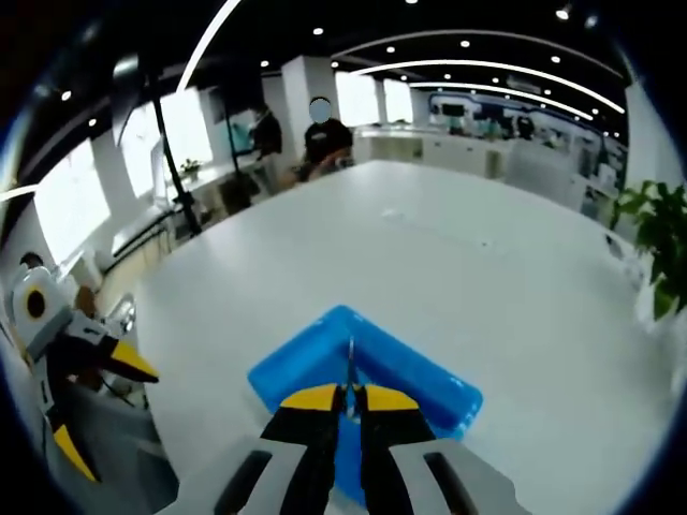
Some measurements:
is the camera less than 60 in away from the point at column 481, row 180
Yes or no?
Yes
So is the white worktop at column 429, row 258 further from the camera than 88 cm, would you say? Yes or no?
No
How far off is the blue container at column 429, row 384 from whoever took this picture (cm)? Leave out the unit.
18
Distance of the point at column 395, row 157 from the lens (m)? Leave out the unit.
2.97
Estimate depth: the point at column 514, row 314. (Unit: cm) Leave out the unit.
25
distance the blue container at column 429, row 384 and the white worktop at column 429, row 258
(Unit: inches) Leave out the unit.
10
